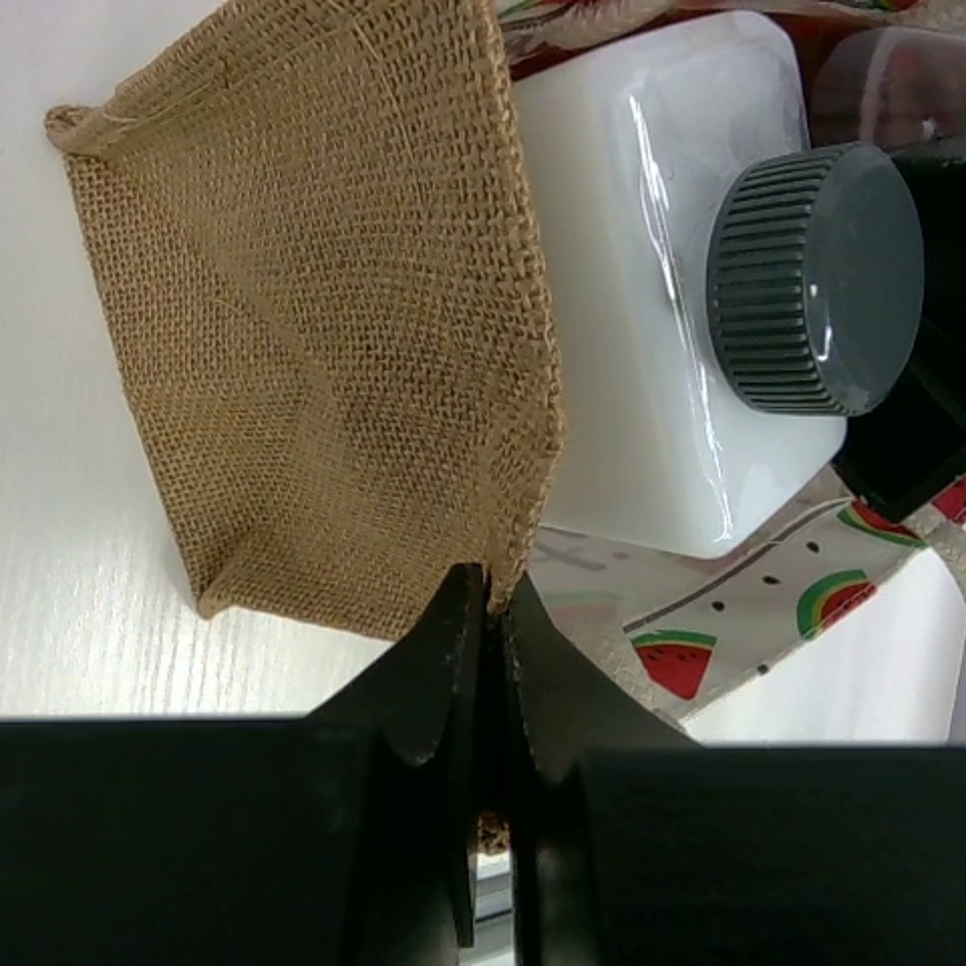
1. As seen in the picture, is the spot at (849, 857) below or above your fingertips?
The spot at (849, 857) appears below the fingertips in the picture.
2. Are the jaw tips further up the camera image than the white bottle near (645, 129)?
No.
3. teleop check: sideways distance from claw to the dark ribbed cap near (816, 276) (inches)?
Around 1.6 inches to the right.
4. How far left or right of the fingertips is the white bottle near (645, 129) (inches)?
It comes to 0.7 inches to the right.
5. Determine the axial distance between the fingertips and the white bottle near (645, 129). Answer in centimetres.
1.4 centimetres more.
